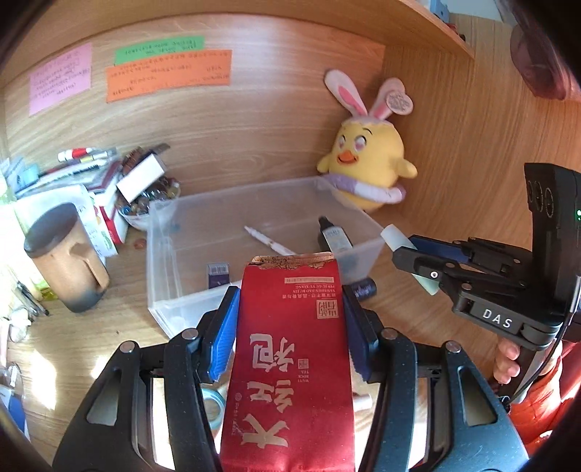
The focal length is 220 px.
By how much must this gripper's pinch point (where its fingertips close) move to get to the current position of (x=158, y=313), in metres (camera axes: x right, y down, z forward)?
(-0.102, 0.026, 0.012)

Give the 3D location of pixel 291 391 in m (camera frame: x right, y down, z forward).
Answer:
(0.000, 0.066, 0.077)

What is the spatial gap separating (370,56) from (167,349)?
0.540 metres

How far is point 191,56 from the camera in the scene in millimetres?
234

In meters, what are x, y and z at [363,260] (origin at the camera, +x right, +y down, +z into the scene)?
(0.086, 0.031, 0.251)

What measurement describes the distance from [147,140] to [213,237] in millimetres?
202

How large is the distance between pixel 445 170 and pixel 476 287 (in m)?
0.307

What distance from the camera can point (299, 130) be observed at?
0.401 meters

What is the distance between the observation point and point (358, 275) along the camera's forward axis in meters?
0.273

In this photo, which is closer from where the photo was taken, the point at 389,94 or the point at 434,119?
the point at 434,119

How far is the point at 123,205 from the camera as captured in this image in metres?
0.261

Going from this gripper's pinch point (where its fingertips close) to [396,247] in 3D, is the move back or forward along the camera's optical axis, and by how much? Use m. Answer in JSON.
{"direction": "forward", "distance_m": 0.035}

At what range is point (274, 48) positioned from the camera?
27.6 cm

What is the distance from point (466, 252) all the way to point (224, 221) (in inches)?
11.76

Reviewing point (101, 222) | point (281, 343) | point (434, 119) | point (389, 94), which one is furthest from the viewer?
point (389, 94)

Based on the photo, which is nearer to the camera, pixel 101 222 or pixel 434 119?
pixel 101 222

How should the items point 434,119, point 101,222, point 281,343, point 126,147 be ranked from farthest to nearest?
point 434,119
point 126,147
point 101,222
point 281,343

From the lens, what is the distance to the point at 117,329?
179 mm

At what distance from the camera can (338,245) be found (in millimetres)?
276

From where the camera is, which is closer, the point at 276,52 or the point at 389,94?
the point at 276,52

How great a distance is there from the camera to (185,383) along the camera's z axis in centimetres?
5.1

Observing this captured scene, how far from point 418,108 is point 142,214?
1.637ft

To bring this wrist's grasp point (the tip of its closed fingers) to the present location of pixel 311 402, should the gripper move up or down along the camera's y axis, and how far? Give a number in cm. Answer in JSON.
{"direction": "down", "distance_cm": 3.5}

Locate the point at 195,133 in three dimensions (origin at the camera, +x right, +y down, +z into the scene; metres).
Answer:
(-0.159, -0.170, 0.323)

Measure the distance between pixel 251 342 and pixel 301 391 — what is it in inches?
1.30

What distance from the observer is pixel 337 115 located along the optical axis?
0.407m

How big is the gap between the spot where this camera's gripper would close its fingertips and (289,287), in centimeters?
2.1
